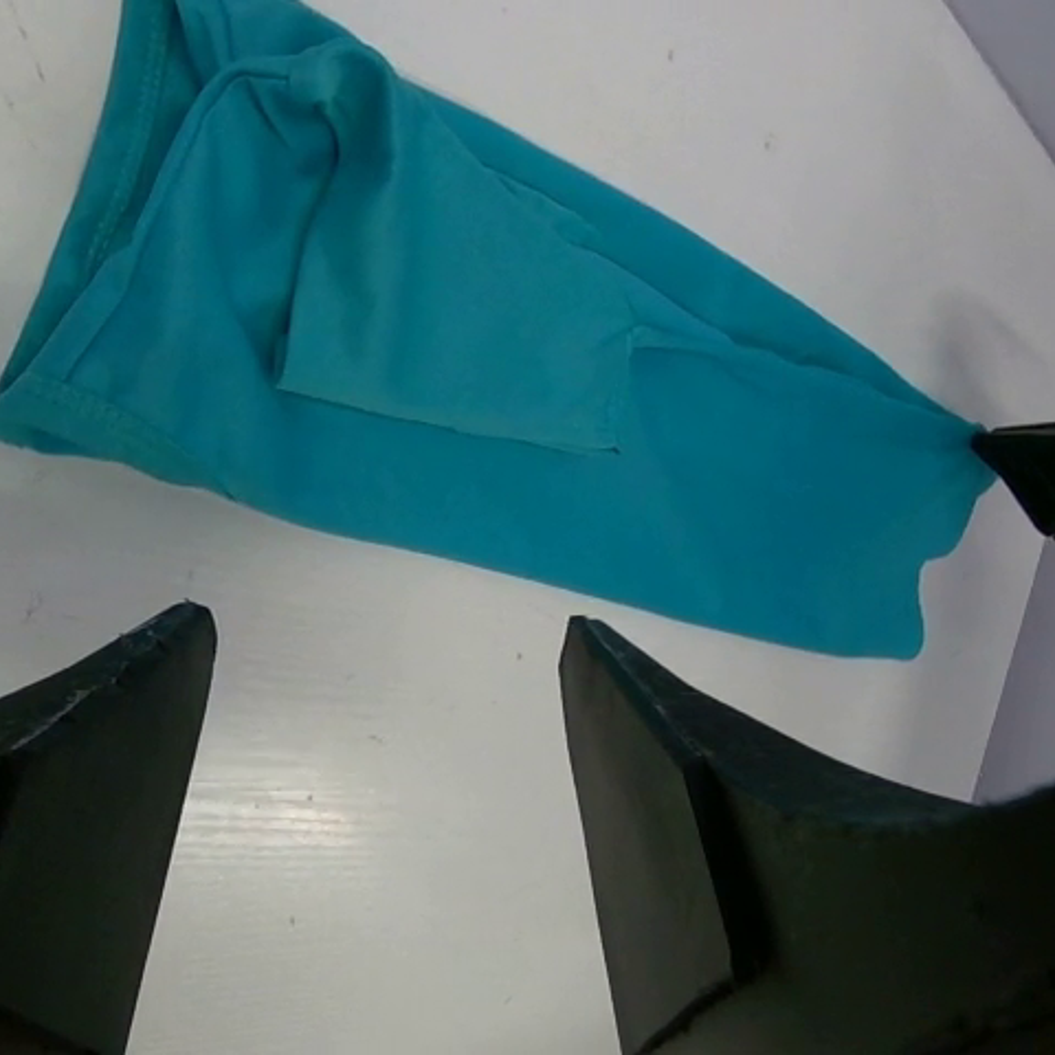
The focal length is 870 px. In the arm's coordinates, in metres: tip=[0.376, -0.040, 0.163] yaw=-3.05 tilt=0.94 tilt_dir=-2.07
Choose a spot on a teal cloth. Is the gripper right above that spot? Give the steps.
Teal cloth: pixel (337, 306)
Going straight down, the gripper lands at: (109, 532)
Offset right in the picture ≈ 0.055 m
Offset up in the picture ≈ 0.068 m
Picture right, in the arm's axes = (cos(yaw), sin(yaw)) = (cos(-3.05), sin(-3.05)) = (-0.996, -0.091)
Picture up, in the arm's axes = (-sin(yaw), cos(yaw)) = (0.091, -0.996)
Move = offset right * picture right + offset up * picture up = 0.055 * (-0.996, -0.091) + 0.068 * (0.091, -0.996) = (-0.049, -0.073) m
Goal = tip + move = (0.376, -0.040) + (-0.049, -0.073) = (0.327, -0.113) m
Length of the move = sqrt((-0.049)^2 + (-0.073)^2) = 0.088 m
Lined up (within 0.02 m)? 0.088 >= 0.02, so no
